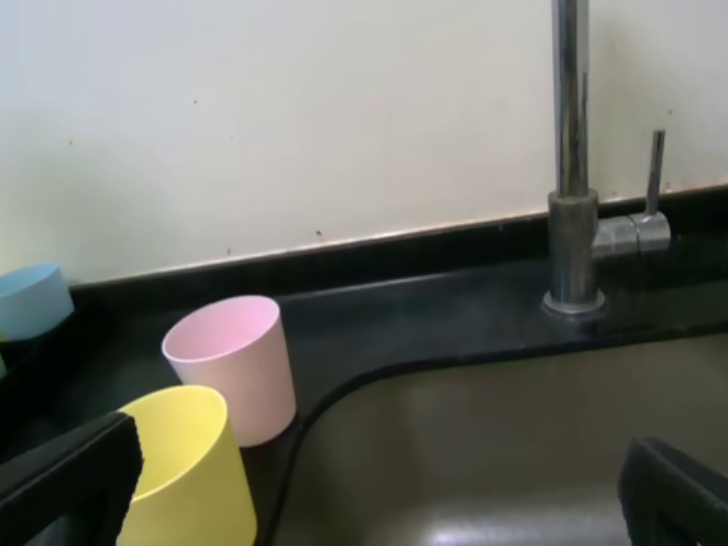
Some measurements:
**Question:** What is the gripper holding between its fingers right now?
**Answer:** Nothing, it looks empty

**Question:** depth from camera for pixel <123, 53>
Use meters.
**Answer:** About 0.468 meters.

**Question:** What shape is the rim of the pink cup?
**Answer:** Round

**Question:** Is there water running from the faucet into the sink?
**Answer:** No, none is visible

